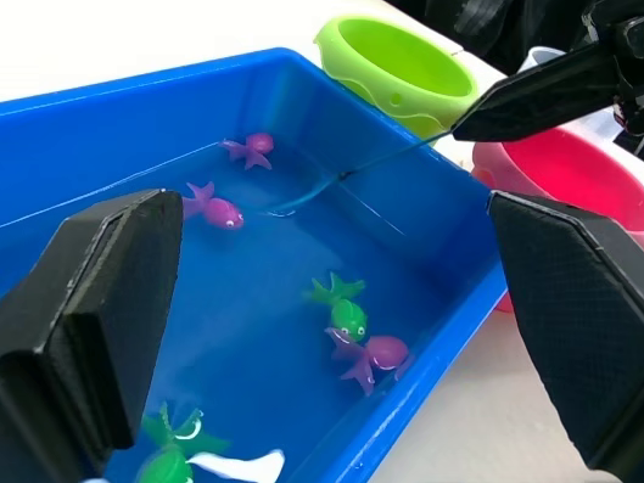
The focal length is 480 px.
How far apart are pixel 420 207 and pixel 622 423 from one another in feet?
0.75

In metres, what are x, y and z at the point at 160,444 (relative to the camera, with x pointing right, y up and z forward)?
(-0.059, -0.074, 0.172)

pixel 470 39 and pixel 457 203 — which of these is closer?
pixel 457 203

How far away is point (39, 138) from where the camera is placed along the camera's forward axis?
19.5cm

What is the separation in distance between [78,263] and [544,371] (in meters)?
0.08

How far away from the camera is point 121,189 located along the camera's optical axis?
0.812ft

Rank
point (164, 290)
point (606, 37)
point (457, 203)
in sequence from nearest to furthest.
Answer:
point (164, 290), point (606, 37), point (457, 203)

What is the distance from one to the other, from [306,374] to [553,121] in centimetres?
16.0

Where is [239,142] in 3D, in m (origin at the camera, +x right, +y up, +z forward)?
(-0.055, 0.065, 0.306)

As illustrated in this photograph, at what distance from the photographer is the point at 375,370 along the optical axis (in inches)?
8.87

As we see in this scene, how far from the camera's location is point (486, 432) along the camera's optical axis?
9.37 inches

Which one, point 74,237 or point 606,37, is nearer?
point 74,237

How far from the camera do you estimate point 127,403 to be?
0.218 ft

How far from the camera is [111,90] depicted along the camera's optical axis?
209 millimetres

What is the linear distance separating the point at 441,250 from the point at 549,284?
20.3 centimetres

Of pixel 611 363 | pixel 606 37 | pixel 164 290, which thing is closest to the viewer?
pixel 611 363

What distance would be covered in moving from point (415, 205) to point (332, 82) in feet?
0.31

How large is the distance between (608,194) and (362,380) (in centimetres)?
22.8

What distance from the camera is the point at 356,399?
215 millimetres

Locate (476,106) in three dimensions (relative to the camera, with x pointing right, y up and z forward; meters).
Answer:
(0.078, 0.069, 0.239)

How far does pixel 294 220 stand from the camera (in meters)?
0.30

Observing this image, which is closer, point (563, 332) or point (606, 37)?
point (563, 332)

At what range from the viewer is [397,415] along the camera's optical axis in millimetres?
150
